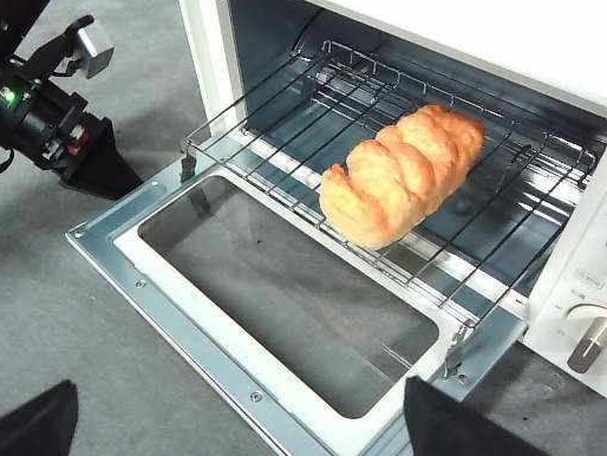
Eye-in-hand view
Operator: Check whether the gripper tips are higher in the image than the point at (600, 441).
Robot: Yes
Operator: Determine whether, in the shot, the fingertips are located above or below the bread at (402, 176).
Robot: Below
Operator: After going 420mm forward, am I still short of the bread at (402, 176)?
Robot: No
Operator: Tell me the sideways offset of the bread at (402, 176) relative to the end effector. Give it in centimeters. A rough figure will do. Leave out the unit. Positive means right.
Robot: +9
